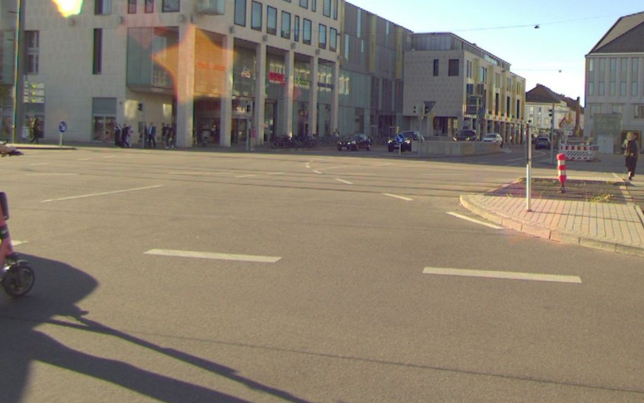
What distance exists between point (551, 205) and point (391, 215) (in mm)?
2449

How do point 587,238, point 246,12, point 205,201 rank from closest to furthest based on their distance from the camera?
point 587,238
point 205,201
point 246,12

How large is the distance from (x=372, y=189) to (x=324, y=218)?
3.48 m

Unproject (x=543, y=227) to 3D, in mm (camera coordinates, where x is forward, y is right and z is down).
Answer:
(8126, 2814, 326)

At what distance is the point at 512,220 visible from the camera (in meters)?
8.71

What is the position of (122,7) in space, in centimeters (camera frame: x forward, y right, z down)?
(5312, -1606, -1508)

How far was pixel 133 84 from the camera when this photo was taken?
5495 cm

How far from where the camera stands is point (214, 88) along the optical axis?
60.7 metres

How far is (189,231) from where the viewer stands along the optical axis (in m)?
7.98

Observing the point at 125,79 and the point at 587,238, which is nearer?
the point at 587,238

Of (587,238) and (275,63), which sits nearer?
(587,238)

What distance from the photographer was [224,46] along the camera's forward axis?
182 feet

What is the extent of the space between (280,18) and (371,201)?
55.7 m

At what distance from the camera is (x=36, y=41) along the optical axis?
5693 cm

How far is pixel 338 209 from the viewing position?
9.67 m

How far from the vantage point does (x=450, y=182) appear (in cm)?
1444

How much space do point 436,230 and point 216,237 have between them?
8.67ft

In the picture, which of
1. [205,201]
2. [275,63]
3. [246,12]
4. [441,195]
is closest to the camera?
[205,201]

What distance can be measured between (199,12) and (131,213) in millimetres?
46091

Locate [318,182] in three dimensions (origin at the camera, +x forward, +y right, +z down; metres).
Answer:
(13.92, -0.07, -0.40)

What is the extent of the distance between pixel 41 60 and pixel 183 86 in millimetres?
14327

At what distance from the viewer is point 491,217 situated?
9.18m

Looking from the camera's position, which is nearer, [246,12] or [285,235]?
[285,235]
